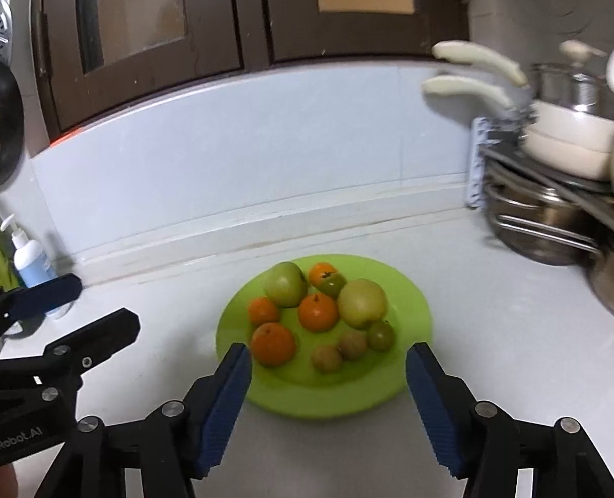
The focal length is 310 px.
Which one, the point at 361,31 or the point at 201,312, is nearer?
the point at 201,312

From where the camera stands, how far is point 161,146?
1.270ft

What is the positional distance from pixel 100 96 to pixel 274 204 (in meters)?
0.352

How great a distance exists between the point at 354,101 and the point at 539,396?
0.425 meters

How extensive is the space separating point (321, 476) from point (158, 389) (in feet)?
0.621

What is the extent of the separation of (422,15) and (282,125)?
0.319m

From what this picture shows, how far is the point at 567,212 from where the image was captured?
11.56 inches

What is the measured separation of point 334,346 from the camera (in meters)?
0.269

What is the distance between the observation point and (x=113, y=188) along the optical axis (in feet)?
1.313

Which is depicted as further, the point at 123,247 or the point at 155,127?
the point at 123,247

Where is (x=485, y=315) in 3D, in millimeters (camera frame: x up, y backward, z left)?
(-73, -299, -198)

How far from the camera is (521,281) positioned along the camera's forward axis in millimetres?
332

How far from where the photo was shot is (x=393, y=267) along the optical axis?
0.395 m

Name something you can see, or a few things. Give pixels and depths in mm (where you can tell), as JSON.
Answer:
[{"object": "lime green plate", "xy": [404, 300], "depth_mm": 318}, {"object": "blue-white pump bottle", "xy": [29, 257]}, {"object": "metal rack", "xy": [576, 180], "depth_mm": 269}]

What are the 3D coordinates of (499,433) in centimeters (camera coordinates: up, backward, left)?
(-4.7, -5.7, -4.9)

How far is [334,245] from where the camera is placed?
45.7 cm

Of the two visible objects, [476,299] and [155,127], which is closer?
[476,299]

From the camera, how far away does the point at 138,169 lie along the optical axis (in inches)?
15.58
